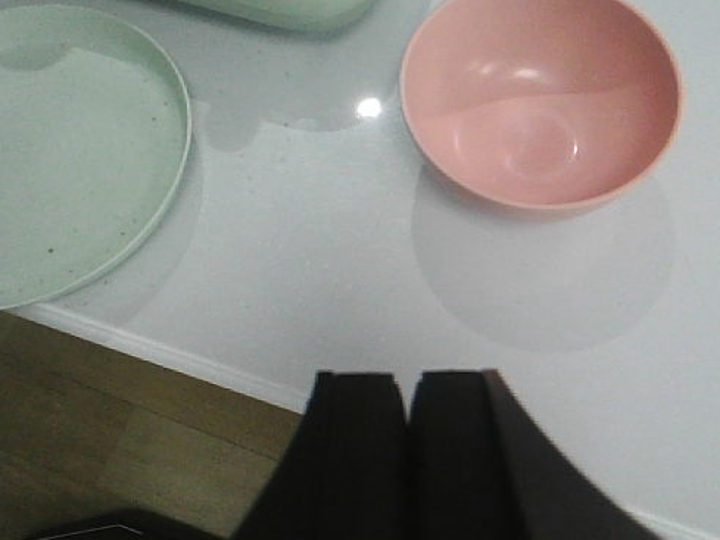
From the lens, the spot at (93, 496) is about 116.1cm away.
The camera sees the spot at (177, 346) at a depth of 37.1cm.
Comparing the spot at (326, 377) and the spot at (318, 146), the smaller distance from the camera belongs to the spot at (326, 377).
